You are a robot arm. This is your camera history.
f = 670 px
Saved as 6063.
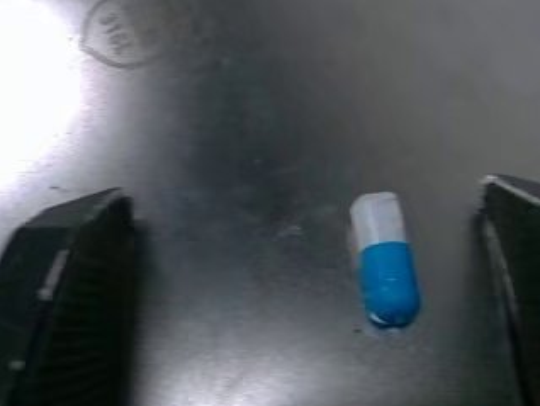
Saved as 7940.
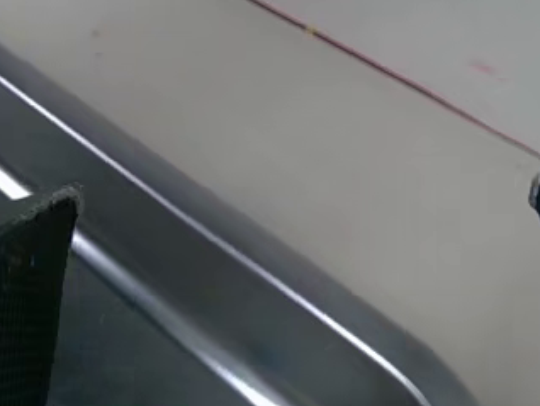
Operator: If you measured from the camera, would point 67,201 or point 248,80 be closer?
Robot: point 67,201
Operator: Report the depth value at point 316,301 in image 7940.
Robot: 161 mm
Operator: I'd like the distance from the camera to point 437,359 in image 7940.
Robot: 152 mm
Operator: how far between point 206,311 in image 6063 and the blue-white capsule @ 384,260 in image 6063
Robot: 27 mm
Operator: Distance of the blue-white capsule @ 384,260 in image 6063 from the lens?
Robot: 97 mm
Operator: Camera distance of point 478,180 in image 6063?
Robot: 104 mm
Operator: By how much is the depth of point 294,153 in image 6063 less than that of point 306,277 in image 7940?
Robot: 58 mm
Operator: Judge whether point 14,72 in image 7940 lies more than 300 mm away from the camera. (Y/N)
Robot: N
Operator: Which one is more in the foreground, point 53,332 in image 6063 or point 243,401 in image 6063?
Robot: point 53,332 in image 6063
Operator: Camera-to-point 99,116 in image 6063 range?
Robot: 110 mm
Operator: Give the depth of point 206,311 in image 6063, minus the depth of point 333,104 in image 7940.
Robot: -140 mm
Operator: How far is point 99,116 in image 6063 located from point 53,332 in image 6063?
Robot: 50 mm
